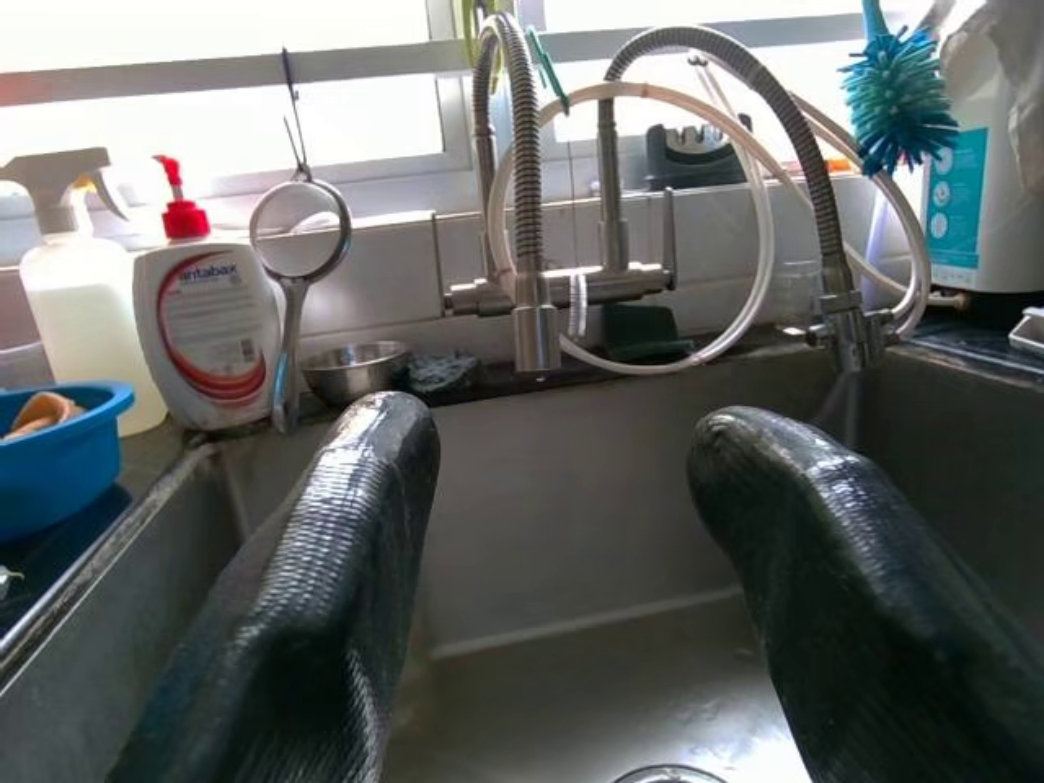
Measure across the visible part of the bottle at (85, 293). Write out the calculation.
Real size ≈ 7.3 cm
Edges: (30, 305), (130, 284)
Apparent size = √((130 - 30)² + (305 - 284)²) = 102 px
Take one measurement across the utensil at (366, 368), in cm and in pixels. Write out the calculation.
Real size ≈ 7.8 cm
Edges: (311, 387), (410, 354)
Apparent size = √((410 - 311)² + (387 - 354)²) = 104 px
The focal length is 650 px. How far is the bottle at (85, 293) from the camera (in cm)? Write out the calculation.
Distance from the camera = focal length × real size / apparent size = 650 × 7.3 / 102 = 46.5 cm
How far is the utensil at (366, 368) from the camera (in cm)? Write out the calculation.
Distance from the camera = focal length × real size / apparent size = 650 × 7.8 / 104 = 48.8 cm
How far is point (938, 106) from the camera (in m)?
0.407
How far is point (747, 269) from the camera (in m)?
0.572
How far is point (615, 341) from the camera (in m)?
0.547
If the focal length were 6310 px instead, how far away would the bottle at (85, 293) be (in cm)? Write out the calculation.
Distance from the camera = focal length × real size / apparent size = 6310 × 7.3 / 102 = 451.6 cm
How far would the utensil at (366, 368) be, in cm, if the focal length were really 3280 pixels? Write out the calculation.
Distance from the camera = focal length × real size / apparent size = 3280 × 7.8 / 104 = 246.0 cm
